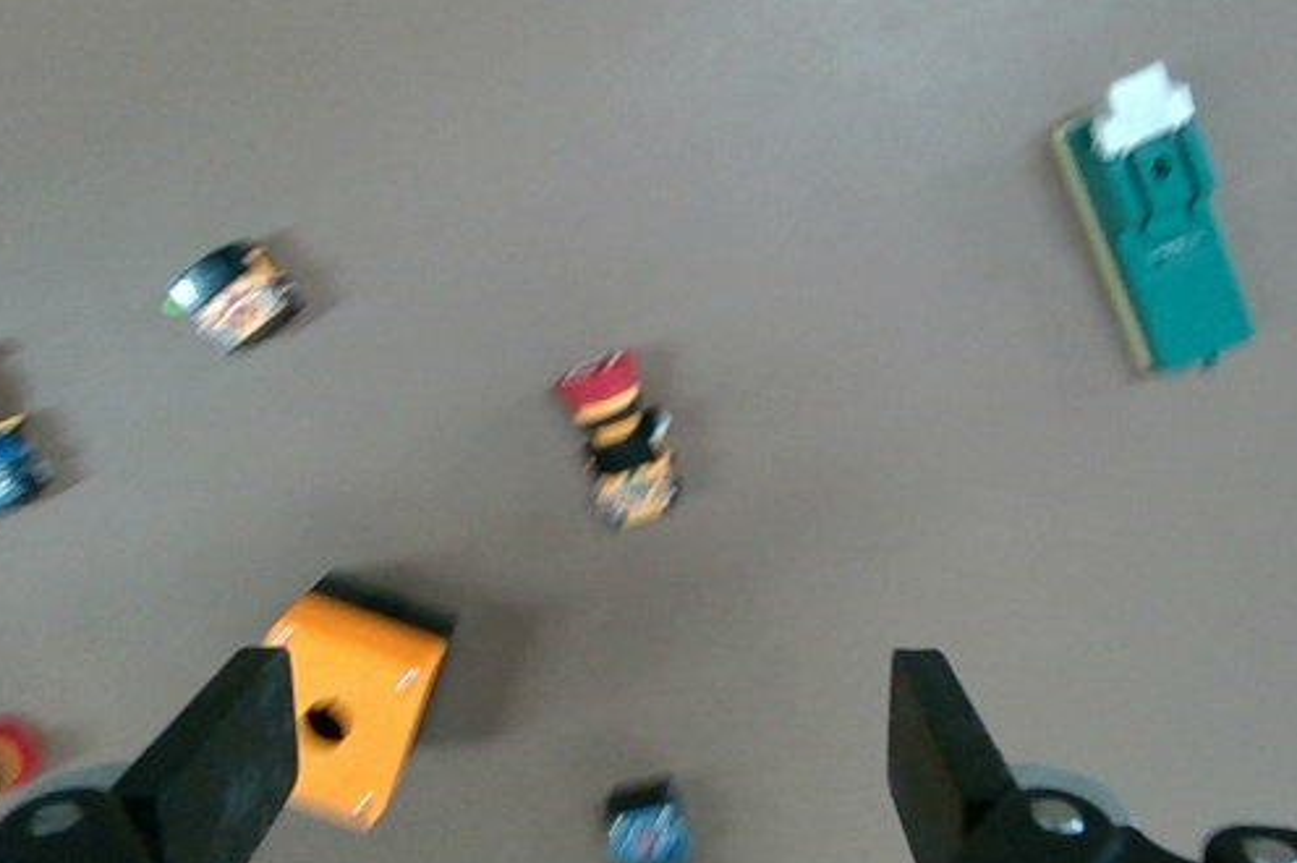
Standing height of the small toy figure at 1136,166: 53 millimetres.
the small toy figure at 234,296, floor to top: 28 millimetres.
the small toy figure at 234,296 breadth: 43 millimetres.
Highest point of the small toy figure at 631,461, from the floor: 30 millimetres.
